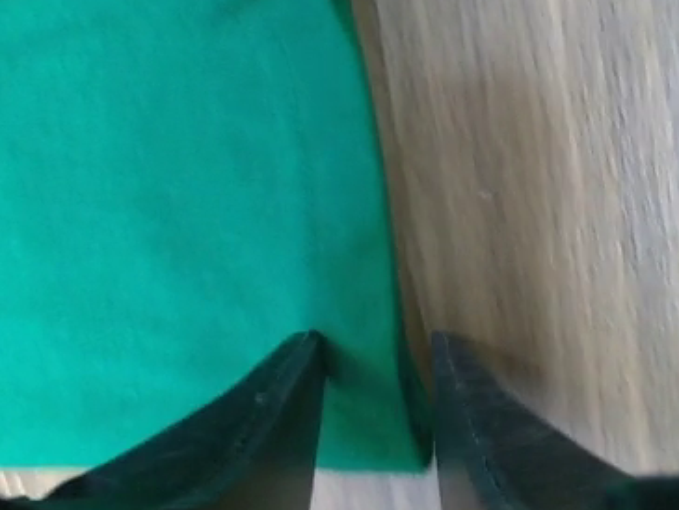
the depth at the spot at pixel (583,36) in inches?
~4.9 in.

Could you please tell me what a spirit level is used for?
Checking if surfaces are level

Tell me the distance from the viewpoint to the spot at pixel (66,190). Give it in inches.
~6.4 in.

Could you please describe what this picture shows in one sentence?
A close-up view shows two dark gripper fingers at the corner of a piece of green fabric lying on a wooden surface.

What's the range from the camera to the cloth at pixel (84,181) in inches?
~6.3 in.

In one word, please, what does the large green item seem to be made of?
Fabric

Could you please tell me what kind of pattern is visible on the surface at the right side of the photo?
Streaky wood grain

